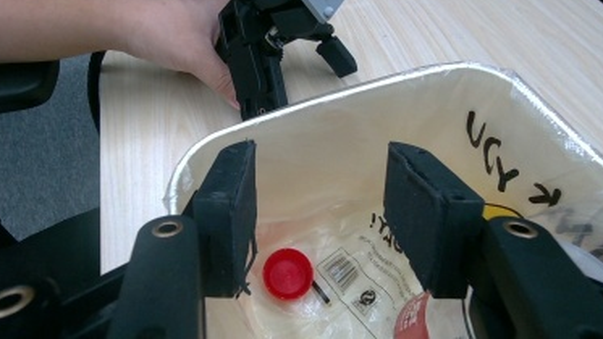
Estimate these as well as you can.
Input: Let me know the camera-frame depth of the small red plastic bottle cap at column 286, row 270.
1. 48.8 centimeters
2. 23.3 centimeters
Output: 2
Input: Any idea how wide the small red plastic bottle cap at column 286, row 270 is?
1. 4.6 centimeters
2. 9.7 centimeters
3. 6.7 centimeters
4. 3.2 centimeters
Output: 4
